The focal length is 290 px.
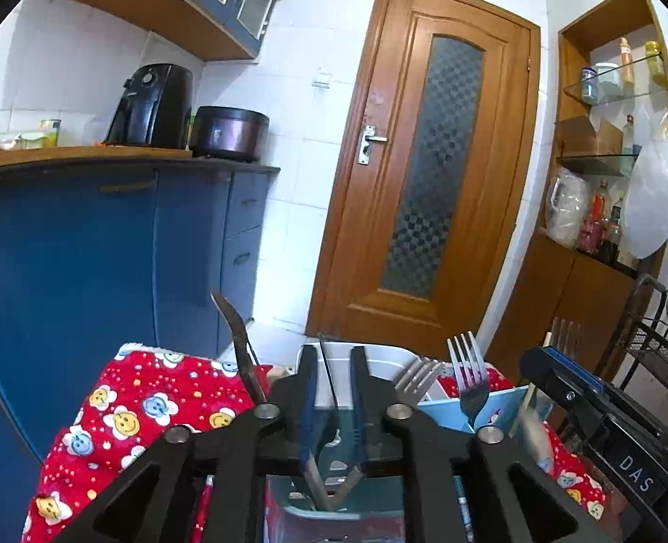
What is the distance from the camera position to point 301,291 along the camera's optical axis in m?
1.435

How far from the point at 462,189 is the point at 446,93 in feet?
1.490

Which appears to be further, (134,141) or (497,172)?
(497,172)

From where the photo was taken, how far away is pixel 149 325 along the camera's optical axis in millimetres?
619

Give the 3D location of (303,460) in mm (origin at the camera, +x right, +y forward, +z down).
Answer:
(-8, 61, 46)

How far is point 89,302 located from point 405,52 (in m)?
1.448

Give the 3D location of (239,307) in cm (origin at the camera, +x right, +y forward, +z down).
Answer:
(-42.9, 129.0, 16.4)

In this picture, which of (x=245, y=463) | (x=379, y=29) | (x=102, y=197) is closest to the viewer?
(x=245, y=463)

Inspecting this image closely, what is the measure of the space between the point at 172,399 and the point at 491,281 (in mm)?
1391

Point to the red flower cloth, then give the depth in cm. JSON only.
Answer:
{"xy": [142, 409], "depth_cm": 22.9}

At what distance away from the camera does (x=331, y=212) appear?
1297 millimetres

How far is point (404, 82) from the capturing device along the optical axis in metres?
1.088

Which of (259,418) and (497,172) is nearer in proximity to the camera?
(259,418)

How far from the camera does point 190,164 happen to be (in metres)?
0.622

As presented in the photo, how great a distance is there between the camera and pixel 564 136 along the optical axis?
0.876m

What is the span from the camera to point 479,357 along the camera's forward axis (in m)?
0.161

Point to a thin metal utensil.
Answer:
(329, 376)

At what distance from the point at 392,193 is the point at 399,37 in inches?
30.28

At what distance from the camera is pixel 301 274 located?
140.8 cm
